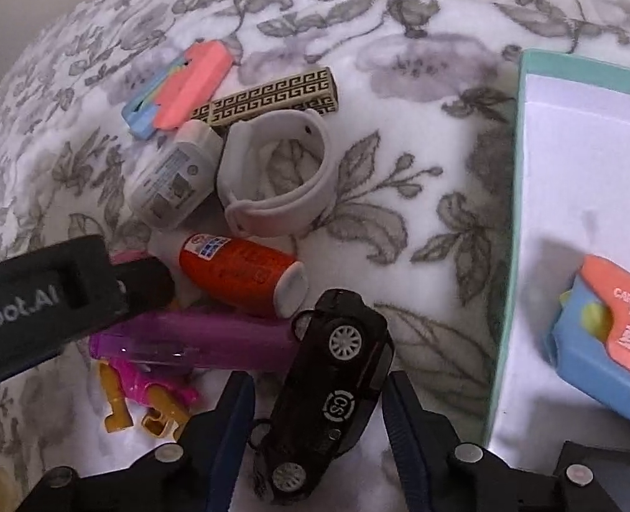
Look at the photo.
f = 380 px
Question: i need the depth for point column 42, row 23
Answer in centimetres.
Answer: 54.5

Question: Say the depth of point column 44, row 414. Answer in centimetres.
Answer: 17.1

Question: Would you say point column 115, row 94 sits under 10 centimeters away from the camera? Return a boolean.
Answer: False

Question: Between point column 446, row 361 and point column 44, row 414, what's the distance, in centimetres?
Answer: 22.0

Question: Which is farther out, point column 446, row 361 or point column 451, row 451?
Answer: point column 446, row 361

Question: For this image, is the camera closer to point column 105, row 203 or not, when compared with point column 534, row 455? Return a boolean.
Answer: False

